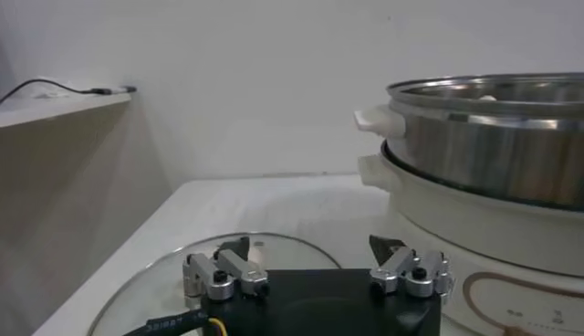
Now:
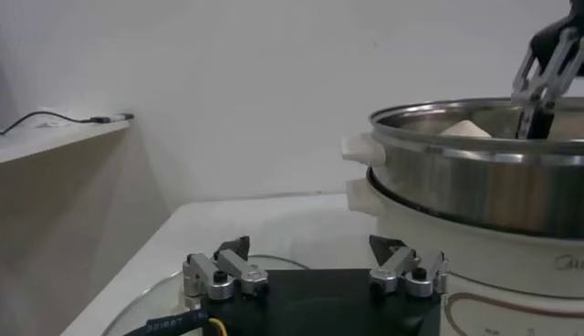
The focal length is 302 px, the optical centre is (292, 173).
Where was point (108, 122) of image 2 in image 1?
[109, 94]
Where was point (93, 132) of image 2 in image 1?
[94, 104]
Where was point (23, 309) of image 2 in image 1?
[25, 284]
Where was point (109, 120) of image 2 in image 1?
[111, 92]
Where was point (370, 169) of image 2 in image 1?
[385, 144]
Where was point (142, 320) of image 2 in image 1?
[144, 294]
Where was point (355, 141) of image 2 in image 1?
[371, 112]
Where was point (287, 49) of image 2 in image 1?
[297, 22]
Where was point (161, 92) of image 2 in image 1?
[164, 65]
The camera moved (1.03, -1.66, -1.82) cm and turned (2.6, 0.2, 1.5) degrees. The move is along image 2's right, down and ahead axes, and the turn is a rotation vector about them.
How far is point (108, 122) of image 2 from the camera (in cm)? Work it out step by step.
Same point in image 1: (109, 94)
Lens distortion: small
With the camera's turn undone = (109, 94) rotated by (-2.6, -0.2, -1.5) degrees = (108, 113)
Parallax in y = 113 - 122 = -9 px, too small to triangulate
Depth ≈ 63.8 cm
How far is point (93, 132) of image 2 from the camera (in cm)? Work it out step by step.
Same point in image 1: (94, 104)
Lens distortion: small
With the camera's turn undone = (94, 104) rotated by (-2.6, -0.2, -1.5) degrees = (93, 123)
Parallax in y = 123 - 132 = -9 px, too small to triangulate
Depth ≈ 58.0 cm
